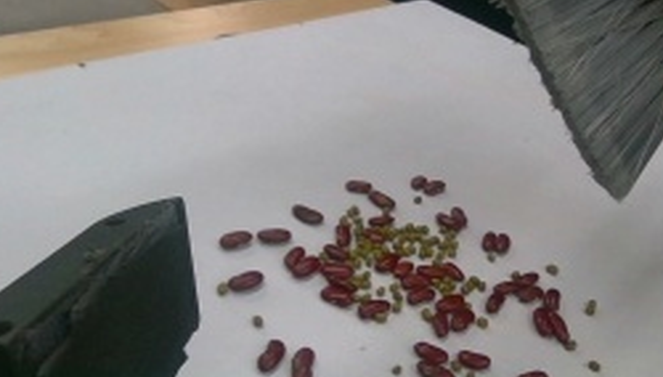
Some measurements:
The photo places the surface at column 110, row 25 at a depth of 518mm.
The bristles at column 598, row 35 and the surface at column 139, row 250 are 194mm apart.
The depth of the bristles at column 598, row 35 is 209mm.
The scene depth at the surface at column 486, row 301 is 279mm.
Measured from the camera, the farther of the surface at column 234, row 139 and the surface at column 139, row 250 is the surface at column 234, row 139.
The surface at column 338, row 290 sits 269mm from the camera.
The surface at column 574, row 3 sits 204mm from the camera.
